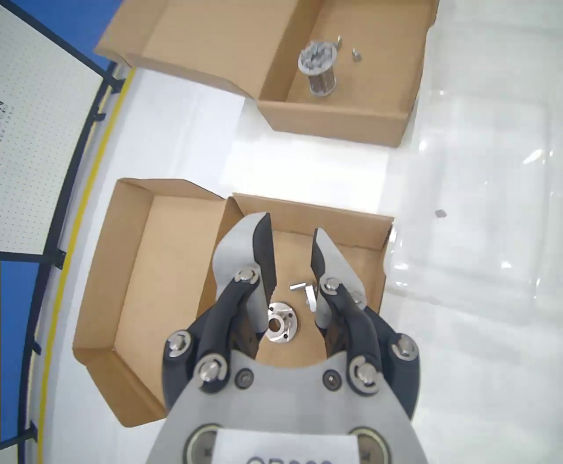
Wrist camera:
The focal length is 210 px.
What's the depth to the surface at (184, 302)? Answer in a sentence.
The z-distance from the camera to the surface at (184, 302) is 289 millimetres.

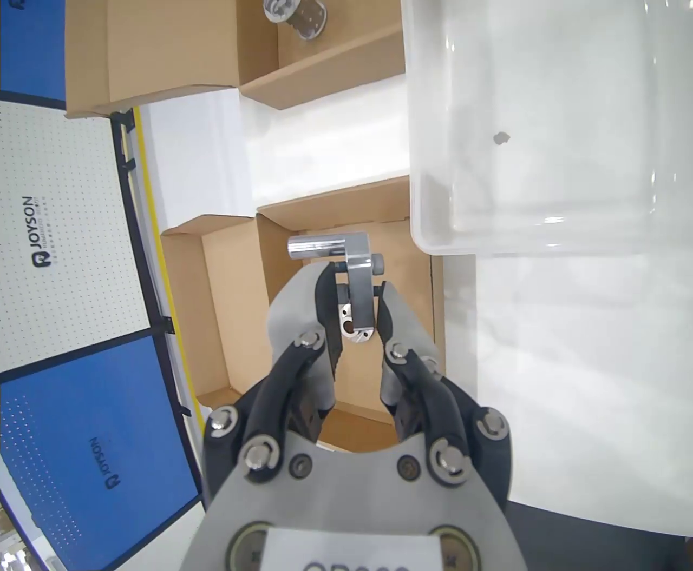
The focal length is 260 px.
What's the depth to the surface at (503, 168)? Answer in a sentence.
The z-distance from the camera to the surface at (503, 168) is 235 millimetres.

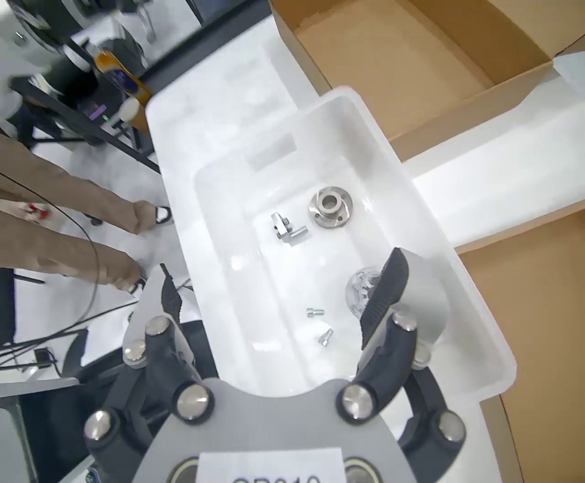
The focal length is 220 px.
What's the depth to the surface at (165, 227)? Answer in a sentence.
The z-distance from the camera to the surface at (165, 227) is 1040 millimetres.

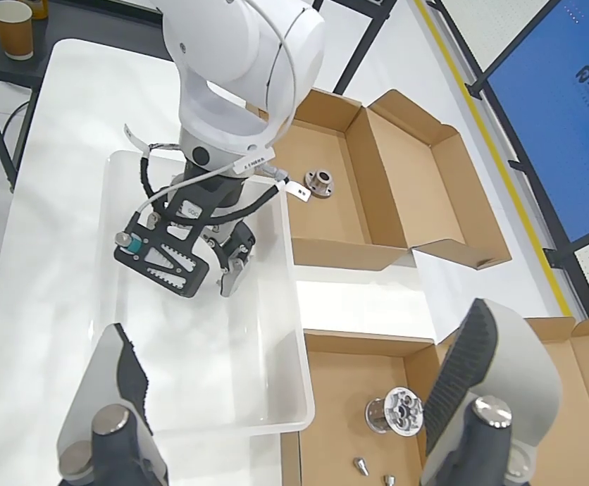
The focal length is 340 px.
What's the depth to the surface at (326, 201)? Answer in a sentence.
The z-distance from the camera to the surface at (326, 201) is 568 millimetres.

